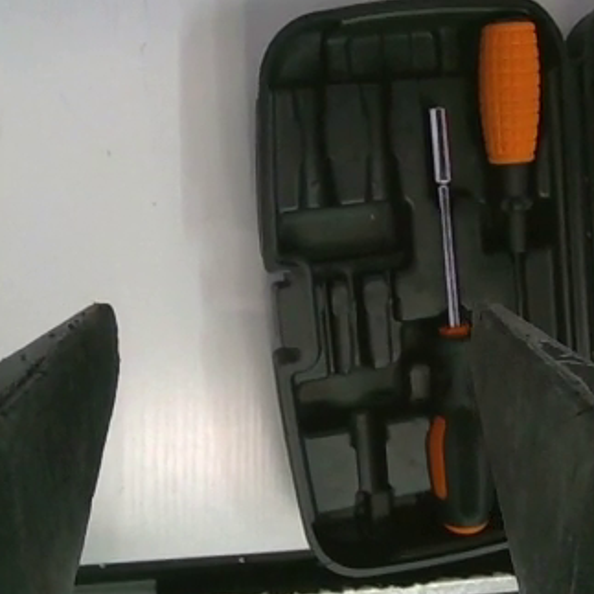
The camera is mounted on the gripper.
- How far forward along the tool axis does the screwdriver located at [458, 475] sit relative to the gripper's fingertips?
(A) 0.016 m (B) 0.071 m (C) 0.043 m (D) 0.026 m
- C
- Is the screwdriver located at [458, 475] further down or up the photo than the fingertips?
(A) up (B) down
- B
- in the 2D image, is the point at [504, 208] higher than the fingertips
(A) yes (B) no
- A
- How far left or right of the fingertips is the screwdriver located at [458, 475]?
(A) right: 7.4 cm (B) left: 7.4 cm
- A
